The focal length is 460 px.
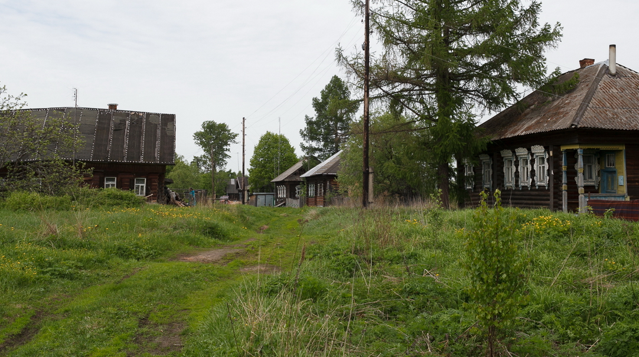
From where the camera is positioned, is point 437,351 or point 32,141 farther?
point 32,141

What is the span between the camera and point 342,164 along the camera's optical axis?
30.7 meters

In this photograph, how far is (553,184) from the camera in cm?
1696

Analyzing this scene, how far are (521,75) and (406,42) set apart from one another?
461cm

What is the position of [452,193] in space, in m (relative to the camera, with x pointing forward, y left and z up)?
(21.54, -6.18, -0.69)

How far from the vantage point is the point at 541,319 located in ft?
17.5

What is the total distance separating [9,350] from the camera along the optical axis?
4956mm

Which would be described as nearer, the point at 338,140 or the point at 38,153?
the point at 38,153

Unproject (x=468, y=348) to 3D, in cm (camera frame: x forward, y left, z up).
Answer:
(451, -145, -166)

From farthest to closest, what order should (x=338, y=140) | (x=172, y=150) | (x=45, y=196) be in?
(x=338, y=140) → (x=172, y=150) → (x=45, y=196)

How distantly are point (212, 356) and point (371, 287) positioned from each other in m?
2.50

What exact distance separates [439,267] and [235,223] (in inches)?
436

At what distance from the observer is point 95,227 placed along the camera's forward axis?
11139mm

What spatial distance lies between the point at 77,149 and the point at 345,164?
15.6 metres

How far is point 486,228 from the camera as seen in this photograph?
4.10 m

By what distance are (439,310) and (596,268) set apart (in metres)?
2.94

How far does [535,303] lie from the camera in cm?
572

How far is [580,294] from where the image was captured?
6.00m

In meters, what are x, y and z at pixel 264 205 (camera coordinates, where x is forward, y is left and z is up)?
(50.87, 6.05, -2.92)

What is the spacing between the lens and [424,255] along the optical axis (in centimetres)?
841

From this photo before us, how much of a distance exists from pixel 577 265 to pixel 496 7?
1318 centimetres

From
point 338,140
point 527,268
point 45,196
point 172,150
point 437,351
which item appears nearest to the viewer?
point 437,351
